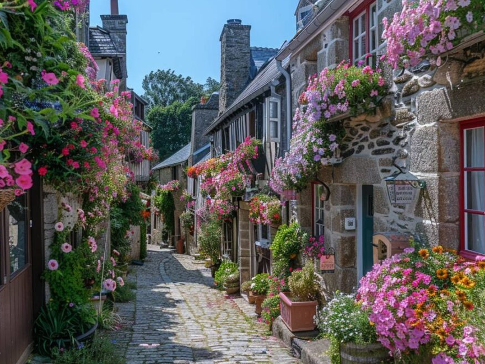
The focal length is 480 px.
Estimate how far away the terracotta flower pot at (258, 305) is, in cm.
879.7
